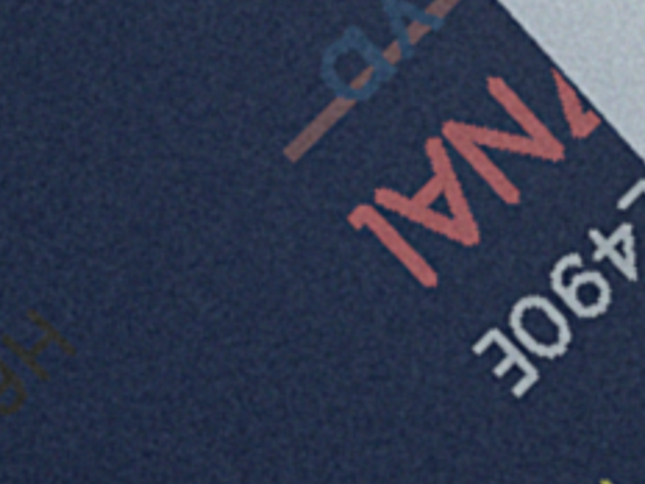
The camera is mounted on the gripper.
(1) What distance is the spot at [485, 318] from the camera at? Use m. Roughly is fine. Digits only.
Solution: 0.14
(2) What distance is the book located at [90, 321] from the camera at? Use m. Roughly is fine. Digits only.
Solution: 0.14
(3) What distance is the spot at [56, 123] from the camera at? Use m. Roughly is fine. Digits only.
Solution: 0.13
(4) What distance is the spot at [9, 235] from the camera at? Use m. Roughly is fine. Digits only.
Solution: 0.13
